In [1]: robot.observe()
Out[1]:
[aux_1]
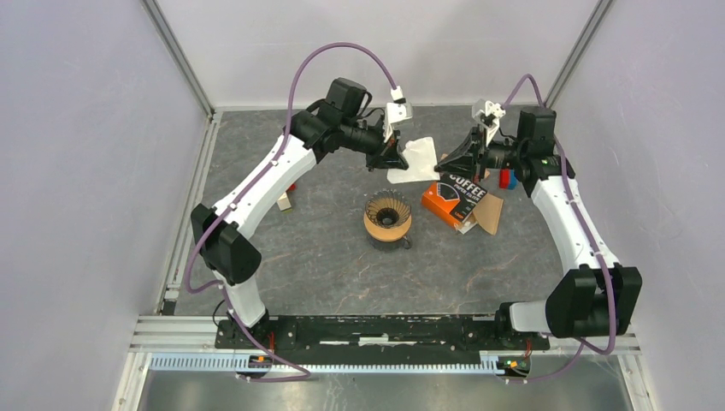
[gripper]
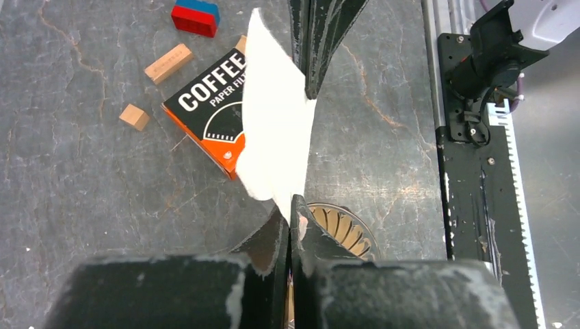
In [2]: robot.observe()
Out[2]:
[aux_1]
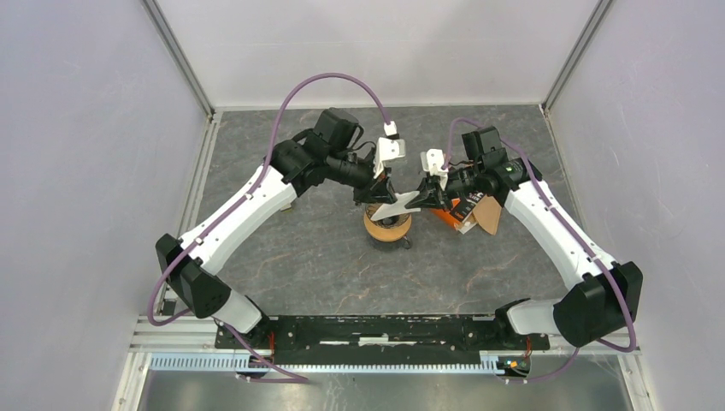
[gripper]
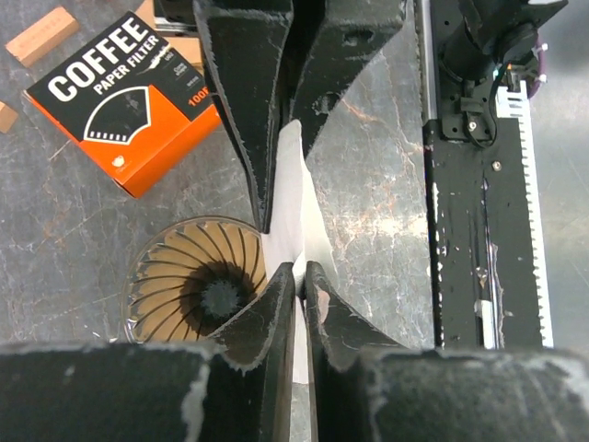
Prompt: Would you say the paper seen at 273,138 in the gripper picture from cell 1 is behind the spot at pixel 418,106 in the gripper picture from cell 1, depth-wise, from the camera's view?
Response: no

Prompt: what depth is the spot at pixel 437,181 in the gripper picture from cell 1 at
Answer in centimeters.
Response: 46 centimeters

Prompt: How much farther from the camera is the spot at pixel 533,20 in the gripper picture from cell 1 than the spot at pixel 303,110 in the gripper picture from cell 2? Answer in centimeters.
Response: 20 centimeters

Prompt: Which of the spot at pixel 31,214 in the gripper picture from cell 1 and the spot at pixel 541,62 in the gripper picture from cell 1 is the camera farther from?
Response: the spot at pixel 541,62 in the gripper picture from cell 1

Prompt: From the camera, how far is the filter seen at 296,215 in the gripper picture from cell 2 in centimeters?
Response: 15 centimeters

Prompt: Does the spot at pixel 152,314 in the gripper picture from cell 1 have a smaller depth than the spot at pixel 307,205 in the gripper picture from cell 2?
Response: yes

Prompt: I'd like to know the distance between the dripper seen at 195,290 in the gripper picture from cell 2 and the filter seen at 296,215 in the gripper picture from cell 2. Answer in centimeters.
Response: 19 centimeters

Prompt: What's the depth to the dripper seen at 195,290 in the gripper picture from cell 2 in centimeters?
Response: 31 centimeters

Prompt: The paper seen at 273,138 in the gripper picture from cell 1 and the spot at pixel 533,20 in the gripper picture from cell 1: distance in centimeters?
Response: 39 centimeters

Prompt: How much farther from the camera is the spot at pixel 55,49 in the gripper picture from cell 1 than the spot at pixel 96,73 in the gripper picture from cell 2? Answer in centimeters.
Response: 7 centimeters

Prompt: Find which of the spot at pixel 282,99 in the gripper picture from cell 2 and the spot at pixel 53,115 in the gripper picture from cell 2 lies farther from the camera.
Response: the spot at pixel 53,115 in the gripper picture from cell 2

